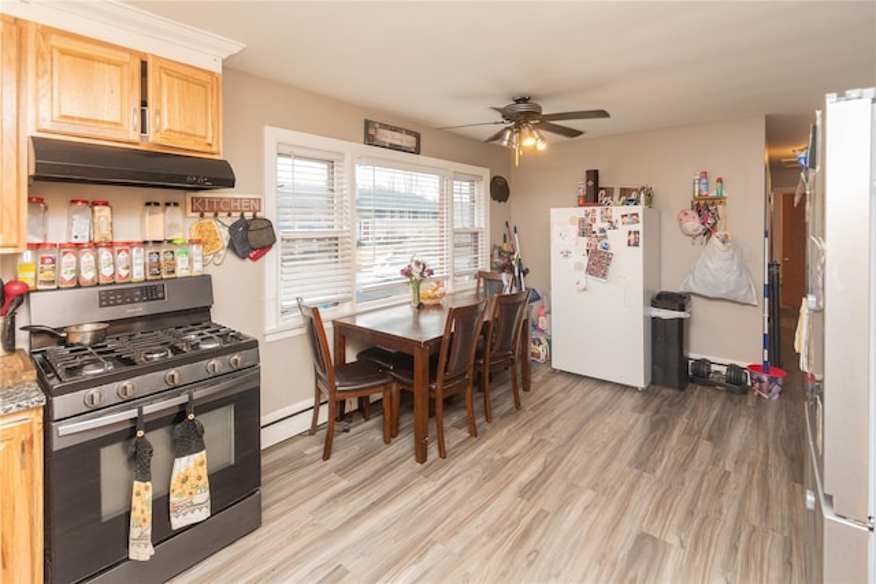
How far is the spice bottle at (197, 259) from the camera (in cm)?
253.7
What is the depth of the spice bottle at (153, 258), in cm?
235.0
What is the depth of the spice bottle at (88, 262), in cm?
210.7
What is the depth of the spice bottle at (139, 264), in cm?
227.5
